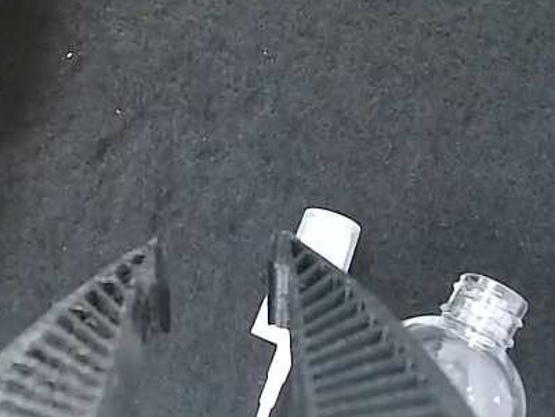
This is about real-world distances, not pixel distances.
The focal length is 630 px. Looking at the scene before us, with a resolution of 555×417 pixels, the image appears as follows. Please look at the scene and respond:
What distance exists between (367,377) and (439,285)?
11.6cm

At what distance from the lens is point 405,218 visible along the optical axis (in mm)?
208

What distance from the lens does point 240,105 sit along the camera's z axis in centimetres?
21.4

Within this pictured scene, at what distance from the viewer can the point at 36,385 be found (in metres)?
0.093

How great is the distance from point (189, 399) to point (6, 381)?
0.107 m

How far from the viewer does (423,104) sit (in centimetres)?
21.6

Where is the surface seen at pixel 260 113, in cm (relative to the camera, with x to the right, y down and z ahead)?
(-0.6, -3.2, 21.4)

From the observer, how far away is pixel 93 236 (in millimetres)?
203

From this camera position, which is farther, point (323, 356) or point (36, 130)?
point (36, 130)

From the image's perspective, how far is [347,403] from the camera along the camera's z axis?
9.0cm

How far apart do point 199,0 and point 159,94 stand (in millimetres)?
38

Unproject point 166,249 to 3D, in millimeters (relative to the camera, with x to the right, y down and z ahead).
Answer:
(-36, 13, 202)

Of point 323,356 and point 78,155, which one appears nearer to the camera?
point 323,356

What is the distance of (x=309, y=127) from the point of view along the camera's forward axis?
0.213 meters

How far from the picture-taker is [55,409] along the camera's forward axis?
0.090 metres

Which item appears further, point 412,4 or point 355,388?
point 412,4

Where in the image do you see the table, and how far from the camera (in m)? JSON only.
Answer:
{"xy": [402, 20], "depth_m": 0.222}

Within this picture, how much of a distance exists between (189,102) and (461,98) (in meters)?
0.092
